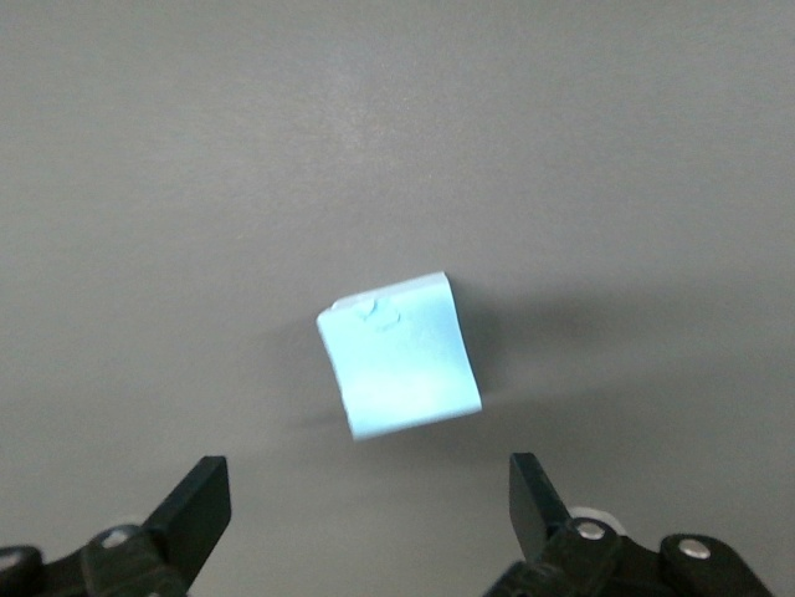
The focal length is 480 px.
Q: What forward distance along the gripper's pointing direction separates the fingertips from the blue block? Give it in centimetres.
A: 5.4
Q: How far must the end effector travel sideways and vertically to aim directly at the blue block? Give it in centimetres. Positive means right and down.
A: [1.0, -3.5]
